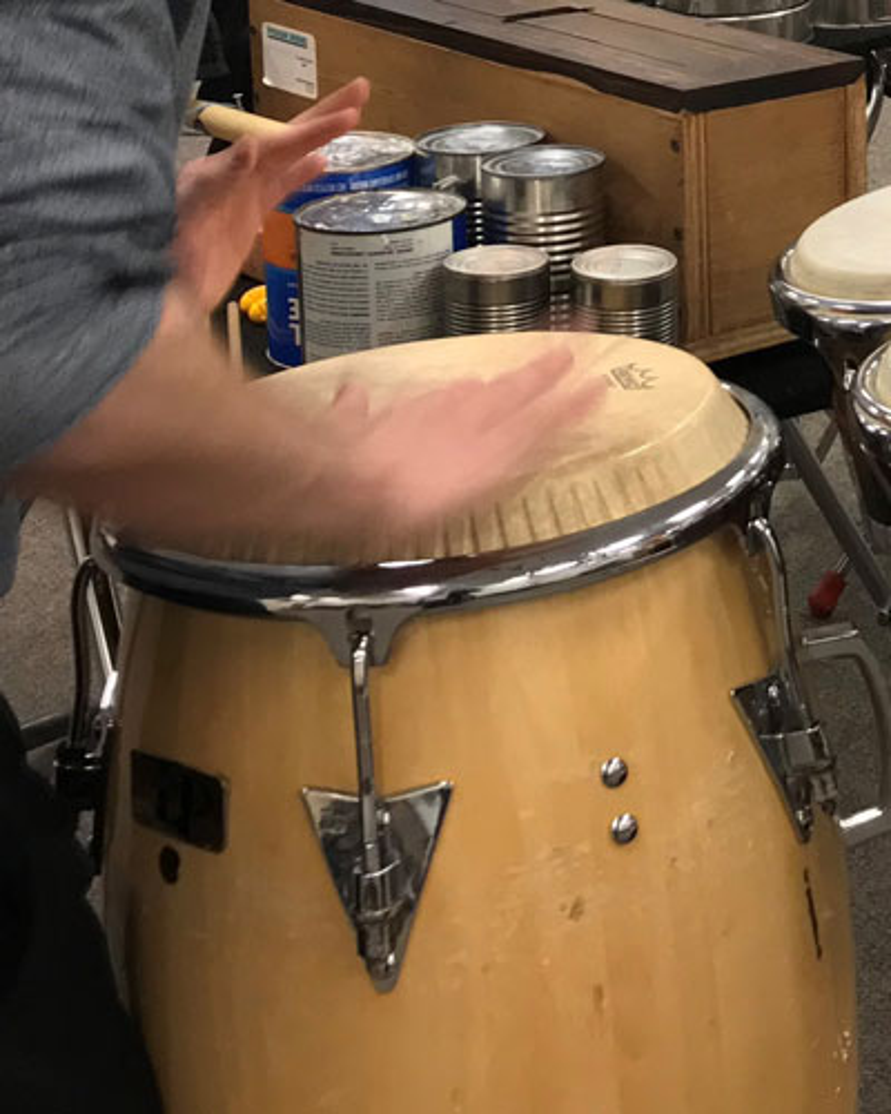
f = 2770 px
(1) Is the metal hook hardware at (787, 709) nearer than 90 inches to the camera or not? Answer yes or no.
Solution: yes
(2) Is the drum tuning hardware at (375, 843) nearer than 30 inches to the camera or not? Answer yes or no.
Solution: no
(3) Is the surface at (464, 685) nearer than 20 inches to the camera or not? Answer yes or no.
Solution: no
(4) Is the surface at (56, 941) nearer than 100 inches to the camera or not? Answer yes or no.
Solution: yes
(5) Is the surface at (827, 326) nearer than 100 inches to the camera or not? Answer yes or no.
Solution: yes
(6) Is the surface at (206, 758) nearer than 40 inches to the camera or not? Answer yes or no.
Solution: no
